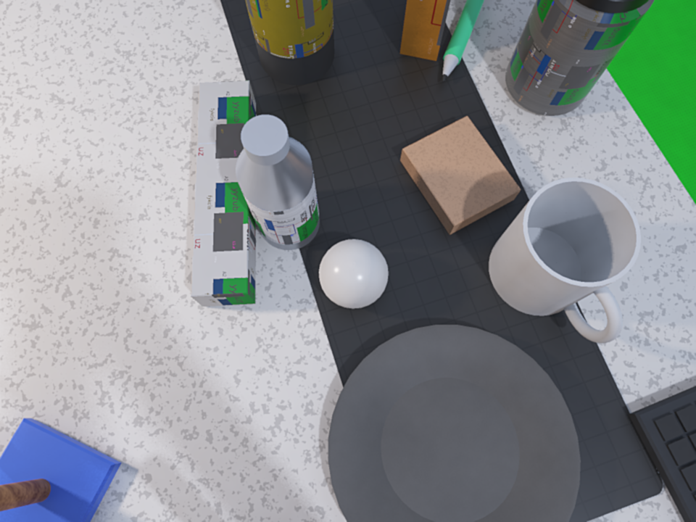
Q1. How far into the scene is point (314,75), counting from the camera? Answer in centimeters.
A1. The depth is 51.8 centimetres.

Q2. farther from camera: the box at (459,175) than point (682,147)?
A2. No

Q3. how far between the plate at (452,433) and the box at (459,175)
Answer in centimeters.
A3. Approximately 21.9 centimetres.

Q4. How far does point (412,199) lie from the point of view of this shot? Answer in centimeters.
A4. Roughly 48.7 centimetres from the viewpoint.

